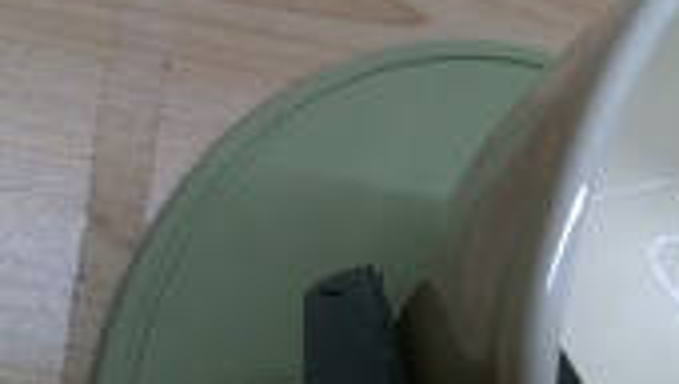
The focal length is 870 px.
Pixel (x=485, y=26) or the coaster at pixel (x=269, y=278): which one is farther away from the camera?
Pixel (x=485, y=26).
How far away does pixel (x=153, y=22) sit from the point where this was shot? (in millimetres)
148 mm.
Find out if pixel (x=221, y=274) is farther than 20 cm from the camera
No.
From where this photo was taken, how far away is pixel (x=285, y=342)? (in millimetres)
136 mm.
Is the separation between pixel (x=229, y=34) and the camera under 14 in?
Yes.
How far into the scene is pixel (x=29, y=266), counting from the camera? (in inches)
5.0 in.
